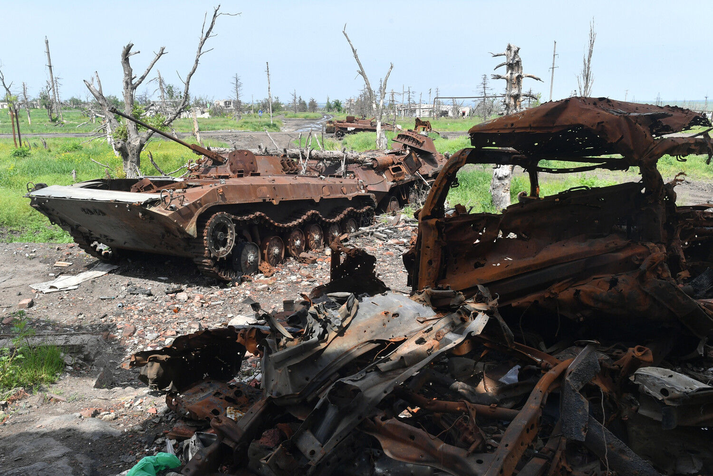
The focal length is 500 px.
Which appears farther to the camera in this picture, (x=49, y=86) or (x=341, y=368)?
(x=49, y=86)

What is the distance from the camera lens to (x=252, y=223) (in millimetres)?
9383

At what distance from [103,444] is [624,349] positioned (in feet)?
14.1

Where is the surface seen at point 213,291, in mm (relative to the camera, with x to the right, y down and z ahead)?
(-2428, 898, 8477)

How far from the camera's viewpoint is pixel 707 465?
9.65 feet

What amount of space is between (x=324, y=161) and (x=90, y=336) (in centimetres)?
962

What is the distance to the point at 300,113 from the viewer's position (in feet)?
190

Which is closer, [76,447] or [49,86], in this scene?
[76,447]

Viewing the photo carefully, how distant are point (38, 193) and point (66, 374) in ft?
15.2

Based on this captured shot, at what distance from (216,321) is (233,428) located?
4193 millimetres

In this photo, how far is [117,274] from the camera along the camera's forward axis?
374 inches

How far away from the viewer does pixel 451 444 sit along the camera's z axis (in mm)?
3172

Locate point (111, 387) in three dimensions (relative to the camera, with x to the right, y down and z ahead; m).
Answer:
(-2.63, 1.61, 5.38)

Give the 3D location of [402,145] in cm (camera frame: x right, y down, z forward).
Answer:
(151, -301, 1634)

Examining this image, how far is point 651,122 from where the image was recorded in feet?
13.3

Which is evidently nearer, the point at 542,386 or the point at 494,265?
the point at 542,386

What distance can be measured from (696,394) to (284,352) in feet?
7.78

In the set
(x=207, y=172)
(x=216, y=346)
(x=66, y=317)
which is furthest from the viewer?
(x=207, y=172)

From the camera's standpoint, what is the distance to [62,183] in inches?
631

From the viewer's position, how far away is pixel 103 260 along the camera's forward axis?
10266mm

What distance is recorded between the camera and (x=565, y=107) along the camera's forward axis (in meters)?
4.05

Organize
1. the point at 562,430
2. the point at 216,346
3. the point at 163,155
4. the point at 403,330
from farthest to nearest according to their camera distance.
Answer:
the point at 163,155
the point at 216,346
the point at 403,330
the point at 562,430

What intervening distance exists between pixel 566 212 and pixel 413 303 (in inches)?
76.5
